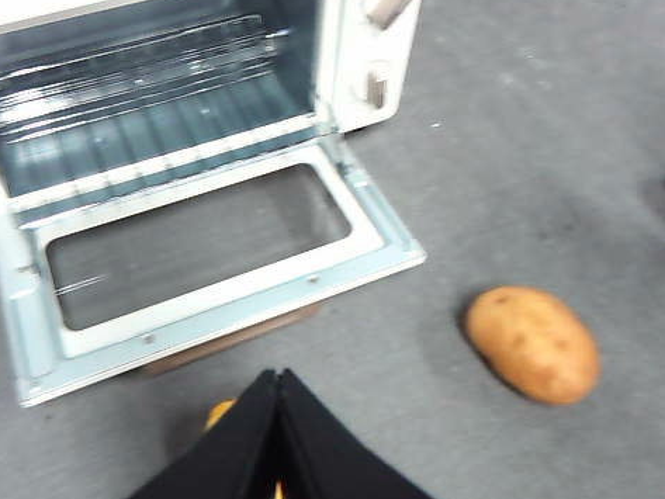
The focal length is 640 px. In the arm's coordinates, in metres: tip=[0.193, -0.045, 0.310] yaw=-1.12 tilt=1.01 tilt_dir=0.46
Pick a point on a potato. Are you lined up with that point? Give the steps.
Potato: pixel (526, 332)
Where the gripper would land, going straight down: below the picture
Gap right in the picture ≈ 0.162 m
Gap up in the picture ≈ 0.168 m
Picture right, in the arm's axes = (cos(yaw), sin(yaw)) = (cos(-1.12), sin(-1.12)) = (0.436, -0.900)
Picture up, in the arm's axes = (-sin(yaw), cos(yaw)) = (0.900, 0.436)
Move = gap right * picture right + gap up * picture up = 0.162 * (0.436, -0.900) + 0.168 * (0.900, 0.436) = (0.222, -0.073) m
Target = tip + move = (0.193, -0.045) + (0.222, -0.073) = (0.415, -0.118) m
Length of the move = sqrt(0.222^2 + (-0.073)^2) = 0.234 m
Lined up (within 0.02 m)? 0.234 >= 0.02, so no
